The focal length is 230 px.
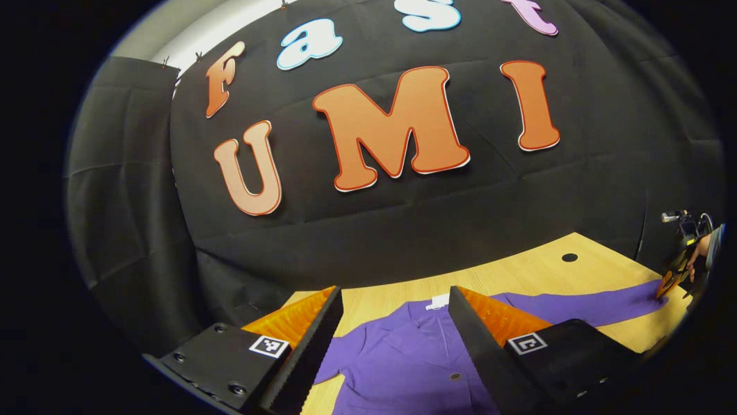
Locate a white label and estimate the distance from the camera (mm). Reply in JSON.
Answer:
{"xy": [438, 301], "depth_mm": 605}

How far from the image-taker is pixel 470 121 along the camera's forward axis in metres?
0.536

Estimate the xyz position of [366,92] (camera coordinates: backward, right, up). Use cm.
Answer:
(-56.7, -1.5, 37.5)

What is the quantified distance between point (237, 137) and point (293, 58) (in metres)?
0.386

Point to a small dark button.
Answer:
(455, 377)

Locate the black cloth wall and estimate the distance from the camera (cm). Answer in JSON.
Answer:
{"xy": [381, 217], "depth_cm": 69.9}

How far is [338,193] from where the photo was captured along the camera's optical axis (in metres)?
0.694

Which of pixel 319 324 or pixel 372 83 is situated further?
pixel 372 83

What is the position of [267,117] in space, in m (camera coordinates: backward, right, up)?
(-0.659, -0.362, 0.345)

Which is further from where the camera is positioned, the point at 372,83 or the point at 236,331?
the point at 372,83

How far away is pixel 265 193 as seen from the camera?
742 millimetres

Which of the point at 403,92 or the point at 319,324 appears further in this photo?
the point at 403,92

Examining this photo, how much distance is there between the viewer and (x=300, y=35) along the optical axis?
1.820 ft

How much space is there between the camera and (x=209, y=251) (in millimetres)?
898

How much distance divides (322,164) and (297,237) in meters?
0.315

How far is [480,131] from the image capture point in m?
0.542

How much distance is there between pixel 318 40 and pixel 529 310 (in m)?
1.139

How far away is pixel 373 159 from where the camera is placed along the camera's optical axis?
0.630 metres

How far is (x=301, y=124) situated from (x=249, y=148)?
241 millimetres

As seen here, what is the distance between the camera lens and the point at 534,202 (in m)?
0.589
